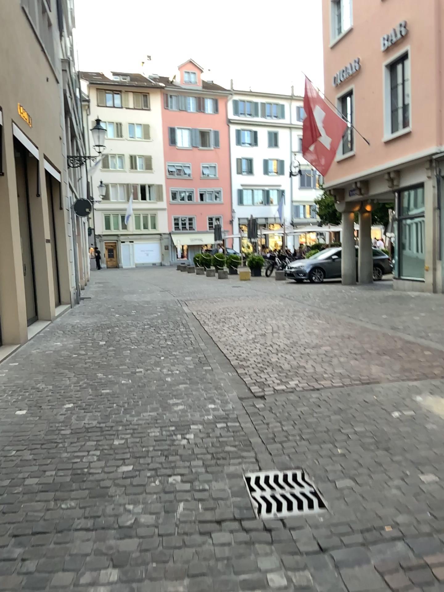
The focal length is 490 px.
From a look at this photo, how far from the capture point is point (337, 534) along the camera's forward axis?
7.58 feet

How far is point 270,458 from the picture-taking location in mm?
3207

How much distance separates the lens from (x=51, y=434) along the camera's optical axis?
11.9 ft

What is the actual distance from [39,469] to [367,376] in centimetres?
315

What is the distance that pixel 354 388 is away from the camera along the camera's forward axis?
4.55 meters

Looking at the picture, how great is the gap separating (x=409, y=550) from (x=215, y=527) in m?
0.88

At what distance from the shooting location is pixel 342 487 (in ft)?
9.06

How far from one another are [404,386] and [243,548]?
279cm

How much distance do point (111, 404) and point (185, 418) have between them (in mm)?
765

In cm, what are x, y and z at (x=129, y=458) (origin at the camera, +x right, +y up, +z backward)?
(-60, -110, -321)

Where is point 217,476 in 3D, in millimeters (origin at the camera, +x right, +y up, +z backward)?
(-22, -1119, -2953)

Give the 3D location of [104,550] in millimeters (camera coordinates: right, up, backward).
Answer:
(-521, -1162, -2195)

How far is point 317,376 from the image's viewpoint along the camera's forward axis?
4.95 m

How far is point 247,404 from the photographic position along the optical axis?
4.29 m

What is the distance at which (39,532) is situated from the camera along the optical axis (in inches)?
92.3

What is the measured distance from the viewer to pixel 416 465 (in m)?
2.96
